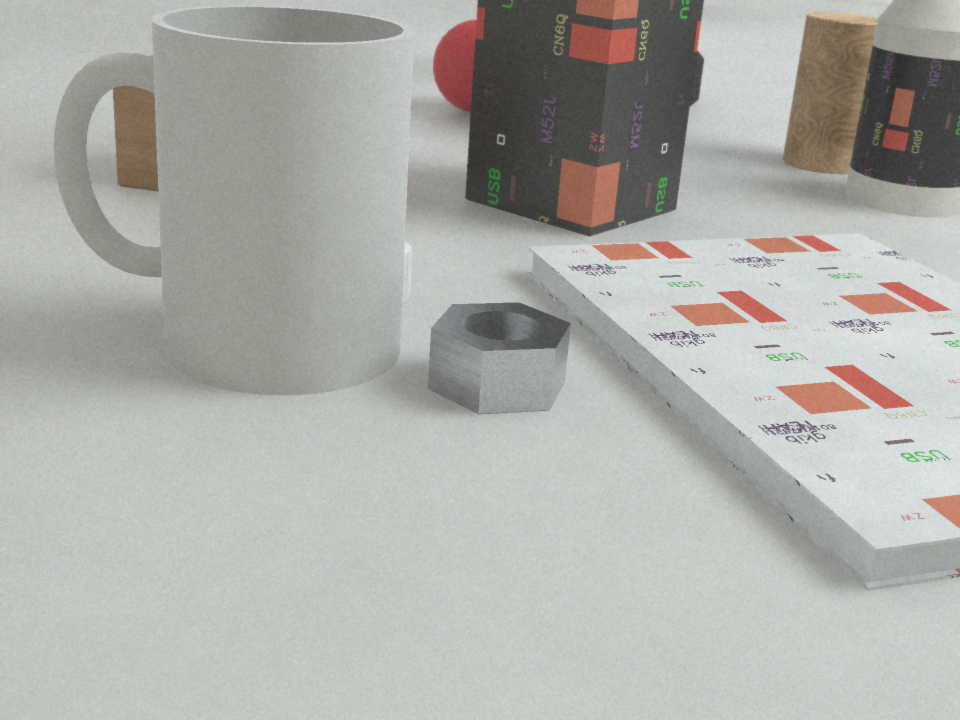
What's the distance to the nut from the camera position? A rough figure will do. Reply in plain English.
The estimated depth of the nut from the camera is 35 cm.
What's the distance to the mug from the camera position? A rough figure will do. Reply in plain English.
The estimated depth of the mug from the camera is 33 cm.
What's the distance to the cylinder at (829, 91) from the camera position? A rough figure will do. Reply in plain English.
The estimated depth of the cylinder at (829, 91) from the camera is 66 cm.
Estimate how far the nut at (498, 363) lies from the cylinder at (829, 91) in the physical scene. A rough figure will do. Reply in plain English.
The cylinder at (829, 91) and the nut at (498, 363) are 39 cm apart.
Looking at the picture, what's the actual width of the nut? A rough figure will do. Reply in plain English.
Width-wise, the nut comes in at 4 cm.
